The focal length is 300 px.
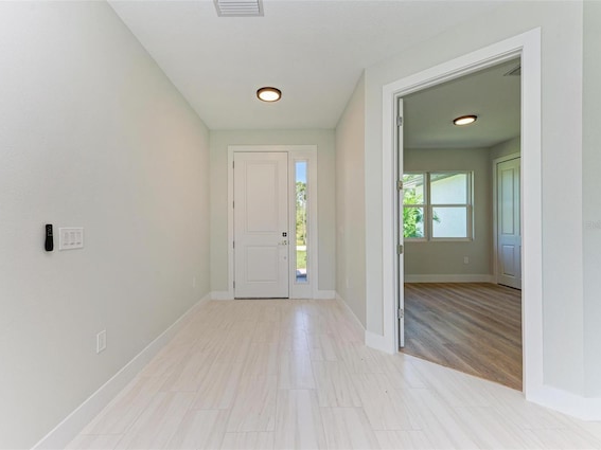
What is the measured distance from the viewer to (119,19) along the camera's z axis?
193 cm

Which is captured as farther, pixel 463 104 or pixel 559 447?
pixel 463 104

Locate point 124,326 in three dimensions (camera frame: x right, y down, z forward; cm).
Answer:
(-120, 69, 200)

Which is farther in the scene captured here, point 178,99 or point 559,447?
point 178,99

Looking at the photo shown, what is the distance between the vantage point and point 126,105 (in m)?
2.03

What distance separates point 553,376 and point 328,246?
284cm

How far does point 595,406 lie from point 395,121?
219 centimetres

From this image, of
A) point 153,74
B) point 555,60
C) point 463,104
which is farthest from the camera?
point 463,104

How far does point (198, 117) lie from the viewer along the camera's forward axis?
3773mm

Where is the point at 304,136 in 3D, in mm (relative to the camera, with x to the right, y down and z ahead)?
(51, -1288, 4396)

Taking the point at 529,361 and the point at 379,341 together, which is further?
the point at 379,341

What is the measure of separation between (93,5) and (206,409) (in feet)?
7.92

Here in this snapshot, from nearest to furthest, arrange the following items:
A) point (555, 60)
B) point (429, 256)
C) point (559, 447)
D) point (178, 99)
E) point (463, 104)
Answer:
point (559, 447) → point (555, 60) → point (178, 99) → point (463, 104) → point (429, 256)

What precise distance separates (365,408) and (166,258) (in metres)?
2.04

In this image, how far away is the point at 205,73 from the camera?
2723 millimetres

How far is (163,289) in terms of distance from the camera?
2682 mm

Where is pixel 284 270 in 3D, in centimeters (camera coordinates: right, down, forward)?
(-24, 66, 440)

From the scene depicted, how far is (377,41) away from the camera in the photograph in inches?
92.4

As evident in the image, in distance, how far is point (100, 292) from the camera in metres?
1.74

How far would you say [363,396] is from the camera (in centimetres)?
190

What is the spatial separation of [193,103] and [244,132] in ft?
3.49

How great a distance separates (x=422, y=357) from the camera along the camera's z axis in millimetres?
2504

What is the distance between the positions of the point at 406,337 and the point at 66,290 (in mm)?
2740
